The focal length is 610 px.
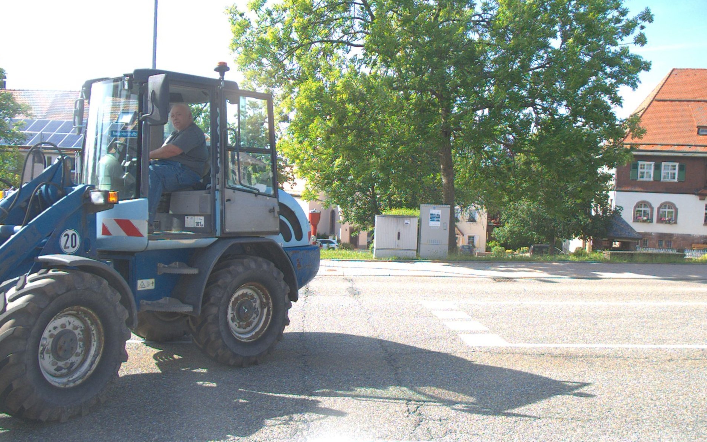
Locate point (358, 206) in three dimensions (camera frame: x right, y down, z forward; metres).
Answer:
(0.21, -0.62, 28.21)

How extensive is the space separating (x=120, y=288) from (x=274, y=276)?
1.53 m

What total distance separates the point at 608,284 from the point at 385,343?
7570 millimetres

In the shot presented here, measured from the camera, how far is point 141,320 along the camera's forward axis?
510 centimetres

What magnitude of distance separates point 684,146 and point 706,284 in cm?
4945

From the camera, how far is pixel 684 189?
56461 mm

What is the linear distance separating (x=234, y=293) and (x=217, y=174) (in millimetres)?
1285

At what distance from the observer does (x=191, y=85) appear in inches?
223

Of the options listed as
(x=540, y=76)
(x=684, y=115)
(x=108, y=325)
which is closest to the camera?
(x=108, y=325)

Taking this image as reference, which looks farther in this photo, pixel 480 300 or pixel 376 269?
pixel 376 269

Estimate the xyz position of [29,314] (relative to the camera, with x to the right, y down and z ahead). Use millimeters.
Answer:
(-2176, 596, 4105)

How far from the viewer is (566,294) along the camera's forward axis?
1107cm

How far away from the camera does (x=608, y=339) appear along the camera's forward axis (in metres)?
7.44

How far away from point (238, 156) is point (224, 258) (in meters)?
0.94

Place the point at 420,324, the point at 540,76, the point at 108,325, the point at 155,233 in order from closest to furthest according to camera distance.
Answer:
1. the point at 108,325
2. the point at 155,233
3. the point at 420,324
4. the point at 540,76

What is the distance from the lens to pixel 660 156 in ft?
186

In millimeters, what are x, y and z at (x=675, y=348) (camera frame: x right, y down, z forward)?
(3741, 1405, 7040)

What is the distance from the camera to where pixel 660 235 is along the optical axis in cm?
5706

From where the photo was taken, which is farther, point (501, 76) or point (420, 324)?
point (501, 76)

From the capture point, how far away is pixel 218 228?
593 centimetres

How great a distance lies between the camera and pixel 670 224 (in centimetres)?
5685

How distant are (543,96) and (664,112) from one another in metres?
50.2

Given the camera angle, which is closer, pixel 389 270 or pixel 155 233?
pixel 155 233
